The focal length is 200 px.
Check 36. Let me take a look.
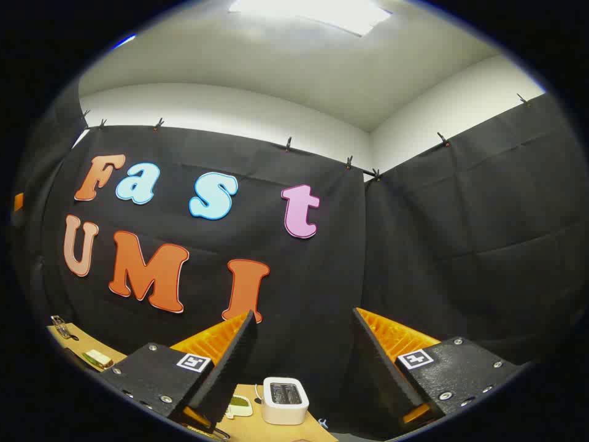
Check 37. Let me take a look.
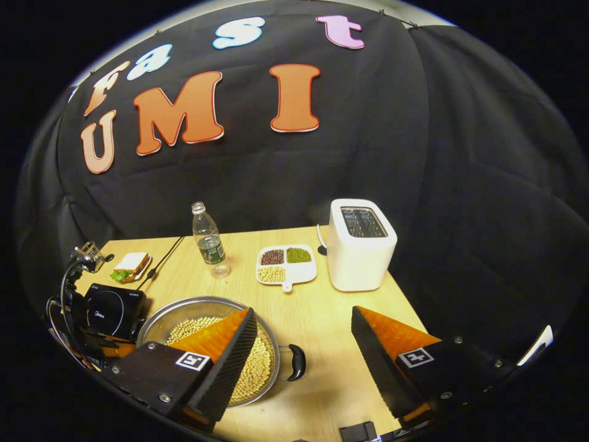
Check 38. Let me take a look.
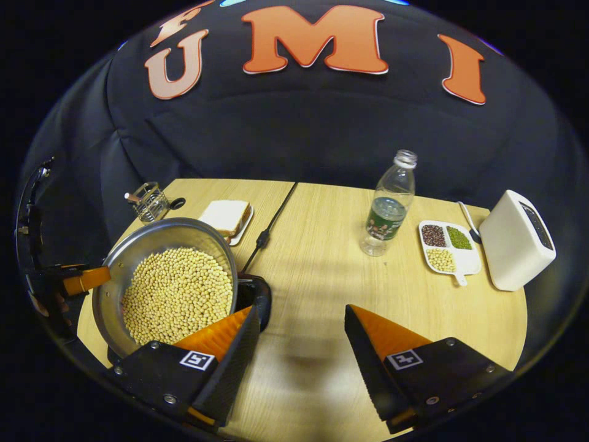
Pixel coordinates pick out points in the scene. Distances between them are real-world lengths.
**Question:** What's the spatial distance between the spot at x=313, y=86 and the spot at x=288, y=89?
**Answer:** 55 millimetres

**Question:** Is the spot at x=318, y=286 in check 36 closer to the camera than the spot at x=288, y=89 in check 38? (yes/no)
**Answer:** No

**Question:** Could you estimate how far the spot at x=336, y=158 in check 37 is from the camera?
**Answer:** 626 millimetres

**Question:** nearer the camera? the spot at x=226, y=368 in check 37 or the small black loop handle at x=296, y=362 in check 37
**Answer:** The spot at x=226, y=368 in check 37

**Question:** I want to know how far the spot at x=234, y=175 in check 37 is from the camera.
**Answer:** 613 millimetres

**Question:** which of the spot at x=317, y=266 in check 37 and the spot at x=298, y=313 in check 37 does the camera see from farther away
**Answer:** The spot at x=317, y=266 in check 37

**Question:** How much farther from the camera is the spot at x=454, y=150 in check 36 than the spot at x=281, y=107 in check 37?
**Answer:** 137 millimetres

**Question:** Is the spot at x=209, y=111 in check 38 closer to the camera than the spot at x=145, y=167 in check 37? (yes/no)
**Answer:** Yes

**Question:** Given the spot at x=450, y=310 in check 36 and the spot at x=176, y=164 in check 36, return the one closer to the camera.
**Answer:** The spot at x=450, y=310 in check 36

